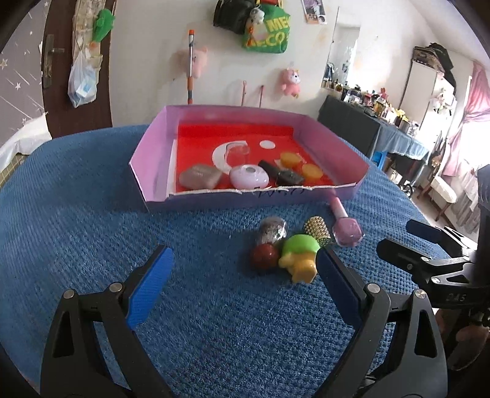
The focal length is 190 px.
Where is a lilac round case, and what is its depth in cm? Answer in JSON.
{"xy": [245, 176], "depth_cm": 24.3}
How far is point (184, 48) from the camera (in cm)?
98.4
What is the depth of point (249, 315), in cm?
13.6
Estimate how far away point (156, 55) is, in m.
0.963
